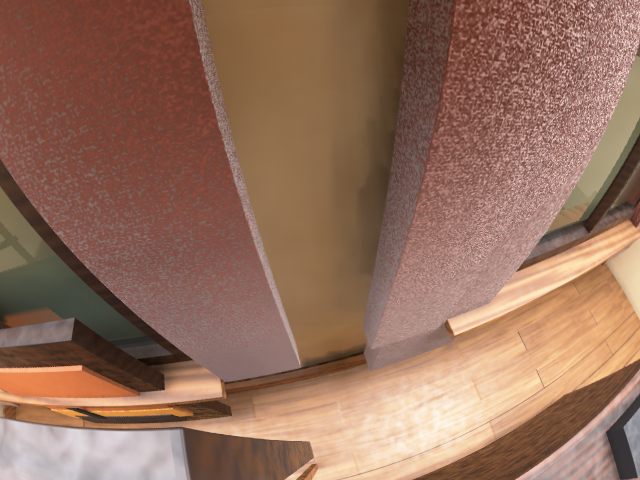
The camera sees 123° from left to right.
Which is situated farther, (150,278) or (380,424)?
(380,424)

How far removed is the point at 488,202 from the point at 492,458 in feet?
3.57

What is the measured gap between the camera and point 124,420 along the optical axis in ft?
3.14

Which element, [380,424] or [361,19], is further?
[380,424]

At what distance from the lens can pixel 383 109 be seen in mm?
482

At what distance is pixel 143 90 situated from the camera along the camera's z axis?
17.4 cm

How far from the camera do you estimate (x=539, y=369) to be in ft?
4.48

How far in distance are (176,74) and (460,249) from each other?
0.48 m

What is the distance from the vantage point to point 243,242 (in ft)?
1.08

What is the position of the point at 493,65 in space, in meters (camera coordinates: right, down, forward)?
(0.168, -0.169, 0.220)

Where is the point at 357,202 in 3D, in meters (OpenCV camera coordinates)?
(0.083, -0.083, 0.650)

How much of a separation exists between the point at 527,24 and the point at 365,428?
161.1 centimetres

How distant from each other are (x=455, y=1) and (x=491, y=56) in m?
0.07

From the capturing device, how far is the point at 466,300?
734mm

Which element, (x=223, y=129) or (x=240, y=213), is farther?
(x=240, y=213)

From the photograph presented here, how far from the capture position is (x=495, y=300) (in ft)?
2.76

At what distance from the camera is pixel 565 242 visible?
0.88m

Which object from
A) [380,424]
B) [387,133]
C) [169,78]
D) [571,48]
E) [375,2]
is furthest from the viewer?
[380,424]

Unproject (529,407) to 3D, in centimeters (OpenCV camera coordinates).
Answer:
(121.2, 96.9, 123.3)

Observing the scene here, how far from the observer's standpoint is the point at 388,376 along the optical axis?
1.47 metres

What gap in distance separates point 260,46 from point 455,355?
1.71 meters

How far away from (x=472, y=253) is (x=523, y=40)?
1.259ft

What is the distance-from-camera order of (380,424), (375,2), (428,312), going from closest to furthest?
1. (375,2)
2. (428,312)
3. (380,424)
